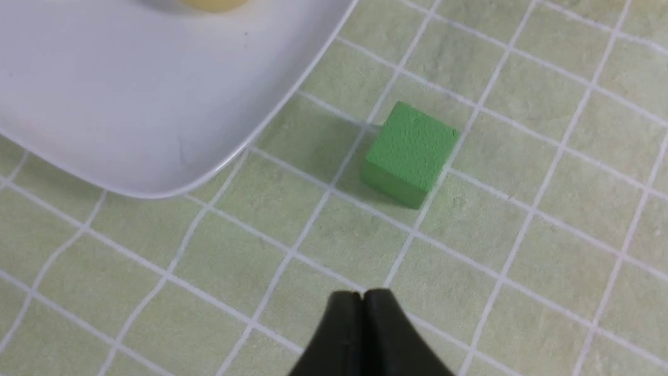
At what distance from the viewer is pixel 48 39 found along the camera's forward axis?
313mm

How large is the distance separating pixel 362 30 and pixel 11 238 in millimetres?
214

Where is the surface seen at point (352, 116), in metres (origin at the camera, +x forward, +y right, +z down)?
(0.306, 0.010, -0.039)

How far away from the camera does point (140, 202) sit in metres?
0.29

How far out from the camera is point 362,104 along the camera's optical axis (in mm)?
308

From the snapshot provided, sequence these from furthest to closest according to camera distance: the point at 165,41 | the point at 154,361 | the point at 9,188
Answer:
the point at 165,41
the point at 9,188
the point at 154,361

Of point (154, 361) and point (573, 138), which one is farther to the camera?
point (573, 138)

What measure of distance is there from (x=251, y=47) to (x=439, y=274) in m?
0.16

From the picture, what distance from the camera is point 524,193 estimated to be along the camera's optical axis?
294 mm

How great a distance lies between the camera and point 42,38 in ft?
1.02

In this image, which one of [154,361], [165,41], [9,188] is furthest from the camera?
[165,41]

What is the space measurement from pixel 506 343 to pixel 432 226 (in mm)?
66

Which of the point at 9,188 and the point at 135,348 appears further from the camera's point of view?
the point at 9,188

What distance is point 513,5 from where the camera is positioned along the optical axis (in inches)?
12.97

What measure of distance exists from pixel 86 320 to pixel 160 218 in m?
0.06

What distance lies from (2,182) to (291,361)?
17.3 cm

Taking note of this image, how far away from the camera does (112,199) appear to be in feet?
0.95

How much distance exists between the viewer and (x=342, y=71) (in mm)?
314

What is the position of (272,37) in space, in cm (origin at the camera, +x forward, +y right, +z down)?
(31.5, -3.4, -8.4)

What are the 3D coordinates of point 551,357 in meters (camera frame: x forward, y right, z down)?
(0.269, 0.103, 0.081)

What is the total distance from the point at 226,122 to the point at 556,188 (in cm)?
17.6

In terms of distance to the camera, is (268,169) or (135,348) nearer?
(135,348)

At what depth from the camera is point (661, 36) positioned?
0.33 m
